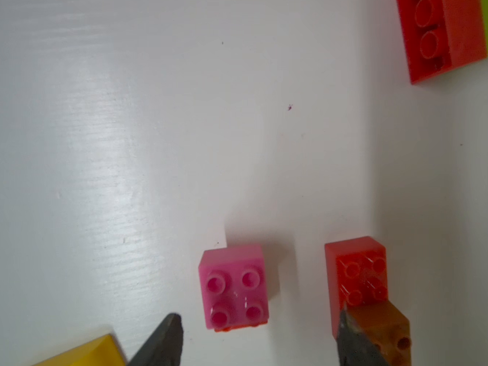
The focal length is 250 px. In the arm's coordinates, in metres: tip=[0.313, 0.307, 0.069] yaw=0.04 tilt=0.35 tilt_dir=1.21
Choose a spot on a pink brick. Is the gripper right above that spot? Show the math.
Pink brick: pixel (234, 285)
Spot straight below the gripper: (250, 297)
Offset right in the picture ≈ -0.008 m
Offset up in the picture ≈ 0.005 m
Picture right, in the arm's axes = (cos(yaw), sin(yaw)) = (cos(0.04), sin(0.04)) = (0.999, 0.040)
Picture up, in the arm's axes = (-sin(yaw), cos(yaw)) = (-0.040, 0.999)
Move = offset right · picture right + offset up · picture up = -0.008 · (0.999, 0.040) + 0.005 · (-0.040, 0.999) = (-0.008, 0.005) m
Target = tip + move = (0.313, 0.307) + (-0.008, 0.005) = (0.305, 0.312) m
Length of the move = √((-0.008)² + 0.005²) = 0.009 m
Lined up (within 0.02 m)? 0.009 < 0.02, so yes
